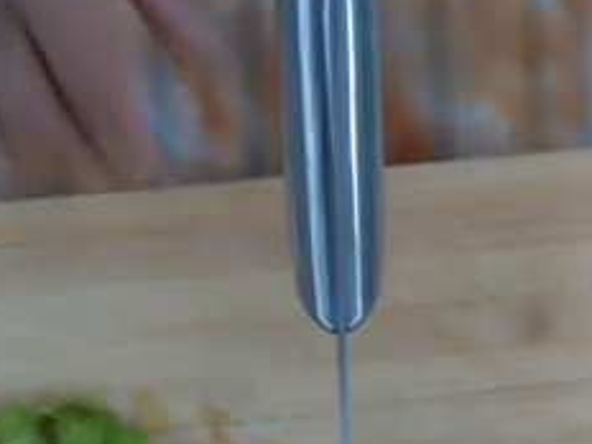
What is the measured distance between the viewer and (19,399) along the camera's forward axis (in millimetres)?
474

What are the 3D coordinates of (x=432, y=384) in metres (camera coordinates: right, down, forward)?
(0.056, 0.066, 0.465)

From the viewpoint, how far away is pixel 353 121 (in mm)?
171

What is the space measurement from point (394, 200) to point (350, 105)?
30.5 cm

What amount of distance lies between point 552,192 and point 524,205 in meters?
0.013

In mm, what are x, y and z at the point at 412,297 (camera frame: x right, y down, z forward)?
(48, 31, 469)

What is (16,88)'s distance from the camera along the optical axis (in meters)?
0.504

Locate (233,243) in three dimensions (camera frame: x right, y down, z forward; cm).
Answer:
(-2.6, 0.9, 47.6)

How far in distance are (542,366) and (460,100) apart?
0.119 m

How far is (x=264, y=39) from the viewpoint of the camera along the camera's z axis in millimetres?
501

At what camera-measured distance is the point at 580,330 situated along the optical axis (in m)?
0.464

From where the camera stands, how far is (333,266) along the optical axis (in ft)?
0.565

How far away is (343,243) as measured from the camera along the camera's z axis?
172 mm

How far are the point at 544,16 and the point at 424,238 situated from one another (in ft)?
0.368

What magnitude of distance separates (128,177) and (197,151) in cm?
3.1

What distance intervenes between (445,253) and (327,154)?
306mm

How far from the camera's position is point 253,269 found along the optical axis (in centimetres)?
47.4

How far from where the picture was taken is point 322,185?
0.561ft
